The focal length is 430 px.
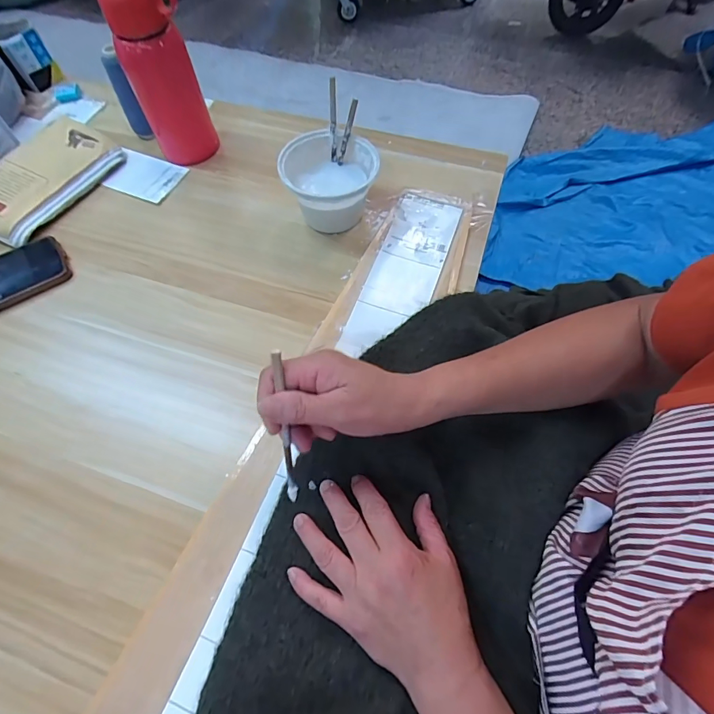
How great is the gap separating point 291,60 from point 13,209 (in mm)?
1773

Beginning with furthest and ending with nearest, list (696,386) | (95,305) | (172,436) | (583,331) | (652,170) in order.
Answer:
1. (652,170)
2. (95,305)
3. (172,436)
4. (583,331)
5. (696,386)

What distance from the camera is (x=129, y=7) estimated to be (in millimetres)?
458

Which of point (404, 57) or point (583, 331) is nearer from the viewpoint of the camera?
point (583, 331)

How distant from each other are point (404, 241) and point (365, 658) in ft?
1.338

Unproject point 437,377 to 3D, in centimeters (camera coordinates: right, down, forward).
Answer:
(6.5, 1.7, 34.2)

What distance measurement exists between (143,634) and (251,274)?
357 millimetres

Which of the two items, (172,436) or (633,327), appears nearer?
(633,327)

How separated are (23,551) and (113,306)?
25.4 centimetres

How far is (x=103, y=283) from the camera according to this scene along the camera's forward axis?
50.0 centimetres

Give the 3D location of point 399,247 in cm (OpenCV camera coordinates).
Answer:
(5.0, -12.9, 50.2)

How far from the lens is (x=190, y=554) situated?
1.172 ft

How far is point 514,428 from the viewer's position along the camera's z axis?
1.207 feet

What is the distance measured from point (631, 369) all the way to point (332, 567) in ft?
0.940

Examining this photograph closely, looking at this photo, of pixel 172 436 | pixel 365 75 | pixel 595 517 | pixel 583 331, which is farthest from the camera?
pixel 365 75

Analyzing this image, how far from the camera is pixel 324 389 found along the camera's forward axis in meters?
0.304

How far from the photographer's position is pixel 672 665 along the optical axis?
0.603 feet

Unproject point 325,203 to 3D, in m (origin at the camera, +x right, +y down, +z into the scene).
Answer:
(-0.034, -0.168, 0.467)

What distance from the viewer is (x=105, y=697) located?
1.025 ft

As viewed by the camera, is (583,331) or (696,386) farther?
(583,331)

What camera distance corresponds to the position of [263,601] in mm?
327

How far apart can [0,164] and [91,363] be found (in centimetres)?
34.2

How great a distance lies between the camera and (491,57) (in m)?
1.860
